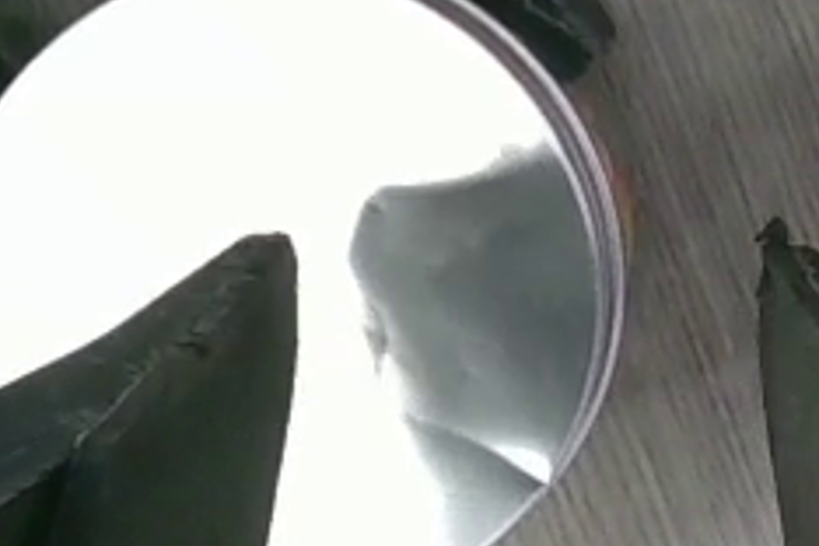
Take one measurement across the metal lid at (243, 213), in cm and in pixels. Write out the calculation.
Actual size ≈ 8.0 cm
Endpoints: (43, 57), (565, 464)
Size in the image = √((565 - 43)² + (464 - 57)²) = 662 px
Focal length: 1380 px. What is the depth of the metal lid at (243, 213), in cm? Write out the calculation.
Distance = focal length × actual size / size in the image = 1380 × 8.0 / 662 = 16.7 cm
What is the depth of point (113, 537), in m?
0.087
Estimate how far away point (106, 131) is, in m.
0.167
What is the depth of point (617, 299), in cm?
17.0
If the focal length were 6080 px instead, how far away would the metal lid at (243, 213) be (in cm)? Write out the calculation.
Distance = focal length × actual size / size in the image = 6080 × 8.0 / 662 = 73.5 cm
